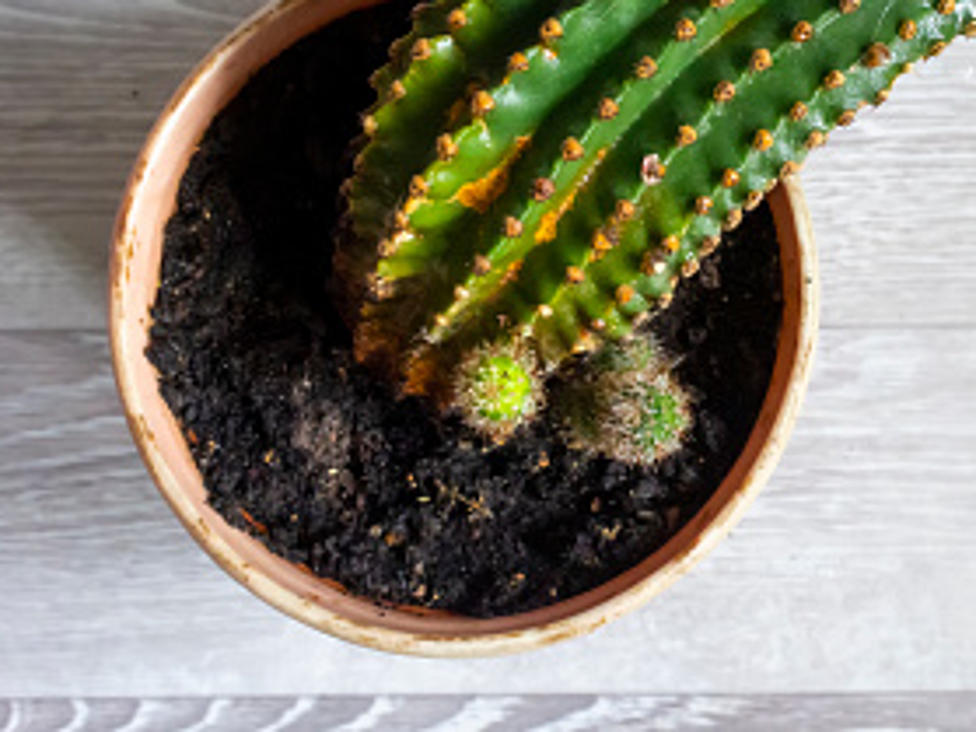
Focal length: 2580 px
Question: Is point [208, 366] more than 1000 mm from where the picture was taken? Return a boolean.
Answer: False

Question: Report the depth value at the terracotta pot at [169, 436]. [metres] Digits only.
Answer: 0.610

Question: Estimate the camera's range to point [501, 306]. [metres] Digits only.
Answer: 0.560

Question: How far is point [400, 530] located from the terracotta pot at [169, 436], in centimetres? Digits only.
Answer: 5.9

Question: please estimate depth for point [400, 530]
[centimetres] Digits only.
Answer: 62.3

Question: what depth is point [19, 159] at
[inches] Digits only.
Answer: 28.3

